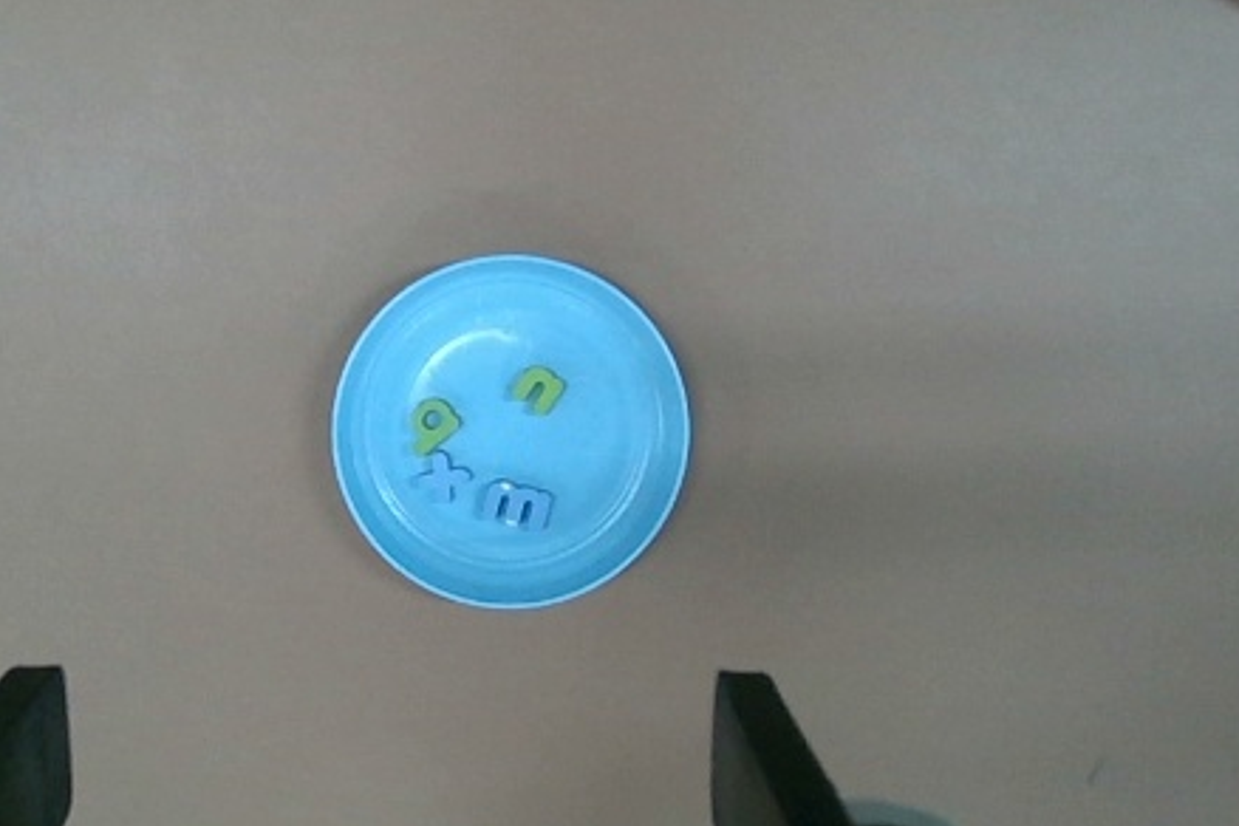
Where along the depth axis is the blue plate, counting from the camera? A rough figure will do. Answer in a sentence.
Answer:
Measured from the camera, the blue plate is 0.63 m away.
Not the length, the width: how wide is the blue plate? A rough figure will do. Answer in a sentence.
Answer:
The blue plate measures 0.20 m across.
